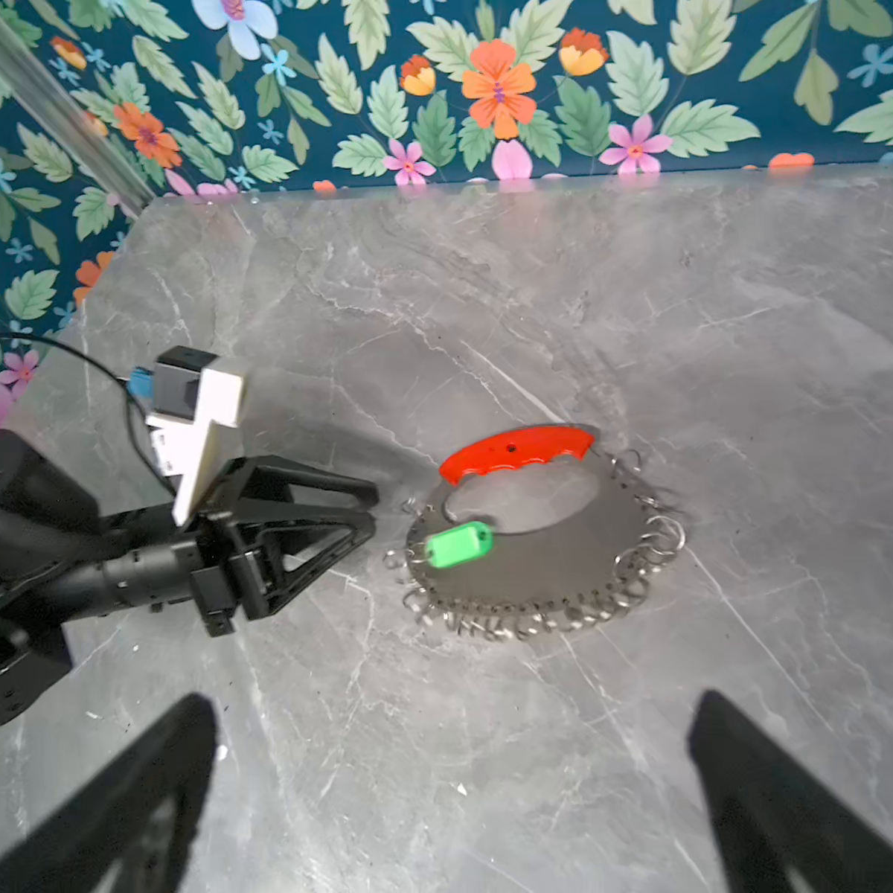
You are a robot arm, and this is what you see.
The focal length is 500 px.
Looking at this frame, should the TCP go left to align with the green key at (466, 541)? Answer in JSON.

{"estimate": false}

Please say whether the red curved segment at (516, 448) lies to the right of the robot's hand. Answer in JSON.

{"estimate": true}

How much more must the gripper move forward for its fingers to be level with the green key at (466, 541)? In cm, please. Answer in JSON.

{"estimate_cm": 20.9}

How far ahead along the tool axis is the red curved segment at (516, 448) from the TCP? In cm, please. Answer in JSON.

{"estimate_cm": 26.7}

